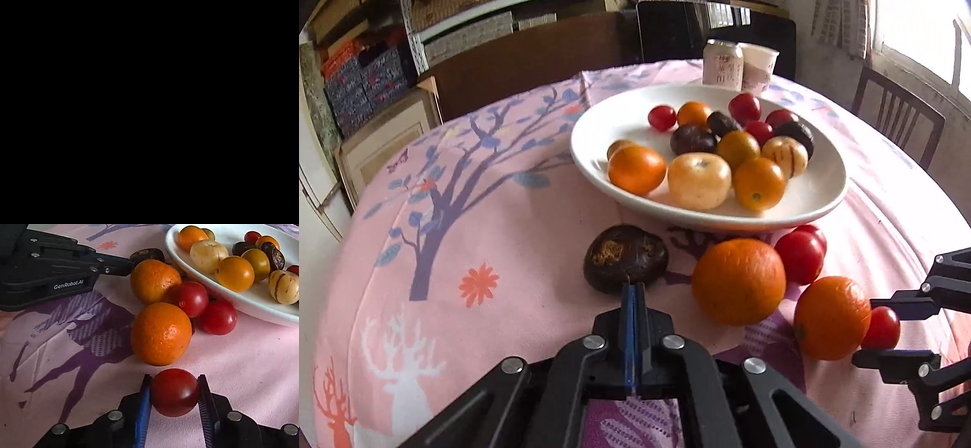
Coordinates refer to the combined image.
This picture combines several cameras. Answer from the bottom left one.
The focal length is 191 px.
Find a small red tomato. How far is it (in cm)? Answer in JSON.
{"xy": [175, 392], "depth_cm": 10.1}
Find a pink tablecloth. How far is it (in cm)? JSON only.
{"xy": [266, 369], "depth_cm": 14.1}
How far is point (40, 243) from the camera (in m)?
0.128
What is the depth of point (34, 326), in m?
0.164
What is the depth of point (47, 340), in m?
0.154
